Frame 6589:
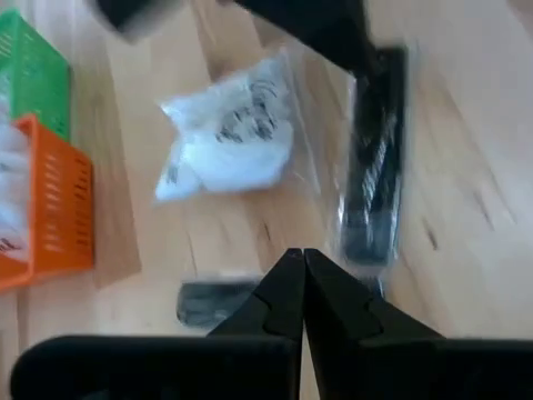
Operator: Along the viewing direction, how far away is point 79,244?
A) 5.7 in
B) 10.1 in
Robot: B
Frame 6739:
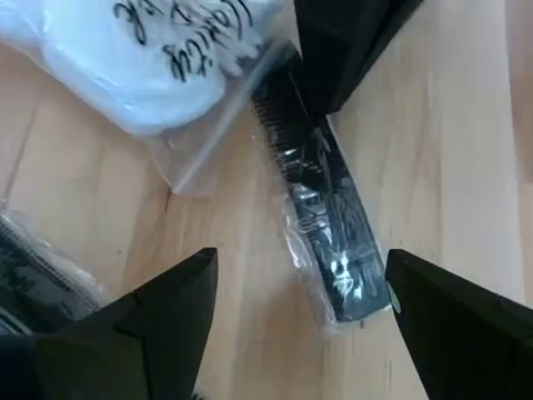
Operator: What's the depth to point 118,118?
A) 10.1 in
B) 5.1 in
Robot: B
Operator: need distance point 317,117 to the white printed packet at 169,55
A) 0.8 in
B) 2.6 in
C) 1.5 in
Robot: B
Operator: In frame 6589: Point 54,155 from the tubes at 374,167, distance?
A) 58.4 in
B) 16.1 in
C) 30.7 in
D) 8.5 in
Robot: D
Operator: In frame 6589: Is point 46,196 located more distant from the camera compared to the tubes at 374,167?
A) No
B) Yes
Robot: B
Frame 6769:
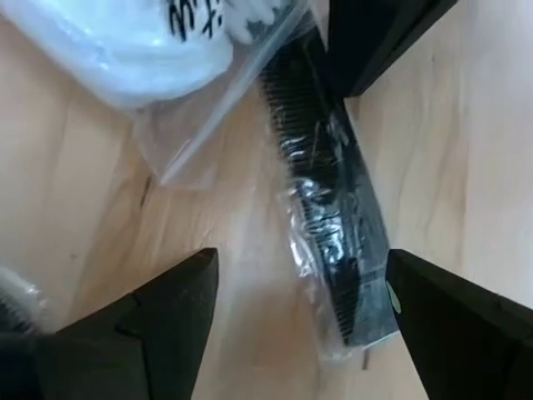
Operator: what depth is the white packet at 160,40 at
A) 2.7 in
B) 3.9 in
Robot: B
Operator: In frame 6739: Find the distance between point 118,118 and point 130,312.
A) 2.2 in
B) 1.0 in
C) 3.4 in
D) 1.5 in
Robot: C
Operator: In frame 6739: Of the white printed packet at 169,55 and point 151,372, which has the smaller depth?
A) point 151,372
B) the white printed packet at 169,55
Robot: A
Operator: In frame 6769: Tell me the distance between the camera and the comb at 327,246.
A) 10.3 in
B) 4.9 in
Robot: B
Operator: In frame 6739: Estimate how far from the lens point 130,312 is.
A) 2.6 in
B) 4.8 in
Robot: A
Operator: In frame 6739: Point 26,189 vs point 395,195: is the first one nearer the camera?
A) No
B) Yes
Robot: B
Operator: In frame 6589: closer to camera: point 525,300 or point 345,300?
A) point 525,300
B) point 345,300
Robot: B
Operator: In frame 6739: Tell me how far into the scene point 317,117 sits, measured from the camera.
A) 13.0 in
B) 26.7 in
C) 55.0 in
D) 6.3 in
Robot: D
